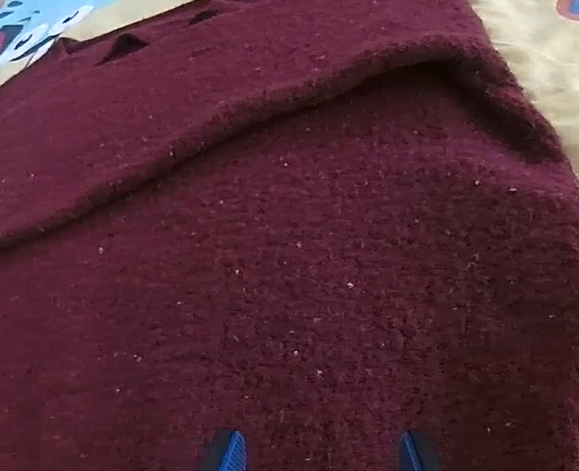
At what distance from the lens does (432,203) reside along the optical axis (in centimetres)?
17.1

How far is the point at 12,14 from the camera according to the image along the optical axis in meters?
0.671

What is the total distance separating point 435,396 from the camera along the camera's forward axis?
13.3cm

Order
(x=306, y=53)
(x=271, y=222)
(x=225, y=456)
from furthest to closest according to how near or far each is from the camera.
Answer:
(x=306, y=53), (x=271, y=222), (x=225, y=456)

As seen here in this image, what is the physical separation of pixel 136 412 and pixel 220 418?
0.035 m

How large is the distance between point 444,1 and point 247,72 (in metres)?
0.126

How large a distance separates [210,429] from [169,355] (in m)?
0.035

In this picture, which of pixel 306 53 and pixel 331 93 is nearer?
pixel 331 93

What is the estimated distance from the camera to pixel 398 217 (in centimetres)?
17.3

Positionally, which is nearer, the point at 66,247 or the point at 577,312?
the point at 577,312

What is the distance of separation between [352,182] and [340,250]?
1.33 inches

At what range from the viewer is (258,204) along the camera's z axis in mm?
194

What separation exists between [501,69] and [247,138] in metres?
0.132

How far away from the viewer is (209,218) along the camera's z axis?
19.8 cm

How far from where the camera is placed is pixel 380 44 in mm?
210

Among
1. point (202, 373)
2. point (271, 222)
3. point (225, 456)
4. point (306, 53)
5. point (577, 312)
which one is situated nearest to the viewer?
point (225, 456)

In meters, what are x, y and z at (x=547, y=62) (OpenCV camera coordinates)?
(0.149, -0.112, 0.225)

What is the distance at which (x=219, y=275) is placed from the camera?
0.179 m

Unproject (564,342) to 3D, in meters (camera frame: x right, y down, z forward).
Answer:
(0.087, 0.031, 0.121)

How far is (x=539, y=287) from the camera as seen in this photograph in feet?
0.442

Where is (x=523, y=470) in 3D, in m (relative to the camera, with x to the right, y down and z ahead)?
(0.069, 0.067, 0.106)

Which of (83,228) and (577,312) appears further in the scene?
(83,228)

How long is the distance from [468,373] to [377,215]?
71mm
